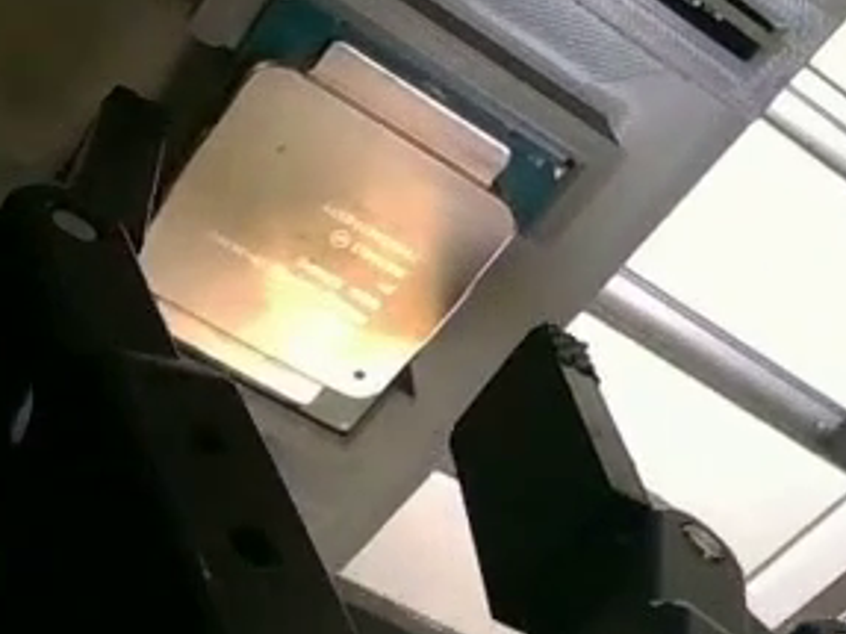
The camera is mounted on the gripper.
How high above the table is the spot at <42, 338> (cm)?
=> It's 7.3 cm up.
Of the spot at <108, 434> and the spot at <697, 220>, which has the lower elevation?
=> The spot at <697, 220> is lower.
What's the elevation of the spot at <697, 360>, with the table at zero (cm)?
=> Its height is 0.0 cm.
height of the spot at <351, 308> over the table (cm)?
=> Its height is 1.8 cm.
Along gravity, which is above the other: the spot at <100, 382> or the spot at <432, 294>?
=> The spot at <100, 382> is higher.
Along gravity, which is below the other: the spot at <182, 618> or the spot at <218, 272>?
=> The spot at <218, 272> is lower.
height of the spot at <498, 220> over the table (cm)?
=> It's 1.9 cm up.
